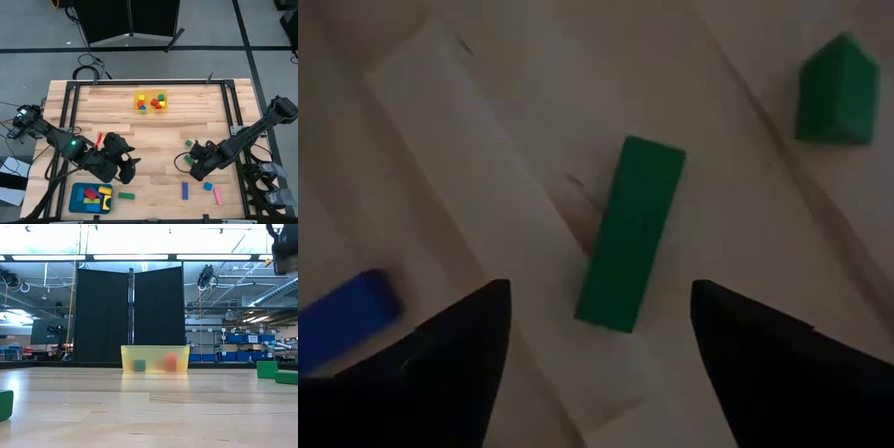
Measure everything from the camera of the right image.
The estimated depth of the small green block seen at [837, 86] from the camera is 0.154 metres.
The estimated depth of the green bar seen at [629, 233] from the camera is 0.158 metres.
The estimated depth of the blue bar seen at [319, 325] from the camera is 0.166 metres.
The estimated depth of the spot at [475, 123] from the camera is 0.176 metres.
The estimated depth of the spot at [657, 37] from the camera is 0.171 metres.
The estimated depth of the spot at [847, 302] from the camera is 0.169 metres.
